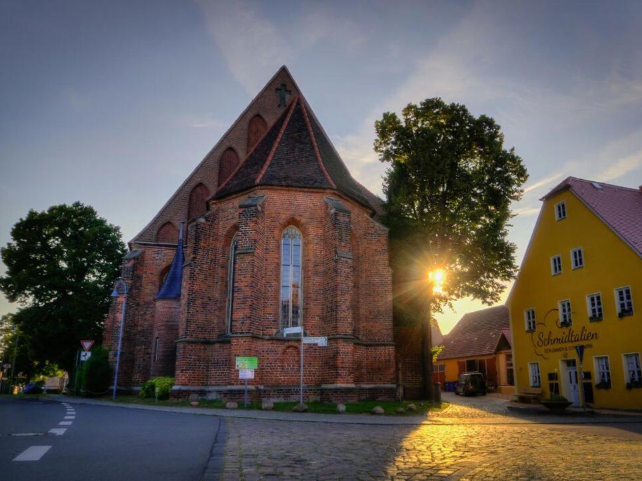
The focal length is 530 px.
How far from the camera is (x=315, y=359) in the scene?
1832 centimetres

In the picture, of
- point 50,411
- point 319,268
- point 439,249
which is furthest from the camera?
point 439,249

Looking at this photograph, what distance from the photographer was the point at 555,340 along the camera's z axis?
25.6 meters

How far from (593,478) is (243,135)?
80.6ft

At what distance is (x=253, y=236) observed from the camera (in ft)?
60.5

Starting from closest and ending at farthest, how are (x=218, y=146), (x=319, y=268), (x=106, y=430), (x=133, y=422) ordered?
1. (x=106, y=430)
2. (x=133, y=422)
3. (x=319, y=268)
4. (x=218, y=146)

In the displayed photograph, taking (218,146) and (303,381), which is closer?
(303,381)

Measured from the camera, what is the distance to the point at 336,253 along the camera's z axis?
18525 mm

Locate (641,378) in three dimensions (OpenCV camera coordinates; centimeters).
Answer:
(1266, 547, 2084)

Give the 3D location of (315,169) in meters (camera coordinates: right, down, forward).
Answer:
(-0.23, -2.76, 20.69)

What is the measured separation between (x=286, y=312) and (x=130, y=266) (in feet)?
37.1

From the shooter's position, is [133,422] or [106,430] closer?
[106,430]

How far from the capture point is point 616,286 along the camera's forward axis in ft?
73.5

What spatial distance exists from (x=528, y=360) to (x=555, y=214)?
7662 millimetres

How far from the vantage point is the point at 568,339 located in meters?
24.7

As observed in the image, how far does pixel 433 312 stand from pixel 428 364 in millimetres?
2536

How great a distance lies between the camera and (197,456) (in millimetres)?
6640

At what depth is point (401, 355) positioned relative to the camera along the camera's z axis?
24.5 m

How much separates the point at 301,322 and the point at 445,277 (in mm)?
8205

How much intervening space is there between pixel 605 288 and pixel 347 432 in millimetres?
17606

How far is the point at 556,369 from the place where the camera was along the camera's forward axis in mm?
25241

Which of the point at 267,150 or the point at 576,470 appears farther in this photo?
the point at 267,150

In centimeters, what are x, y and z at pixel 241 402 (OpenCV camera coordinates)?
(-253, 511, 1687)
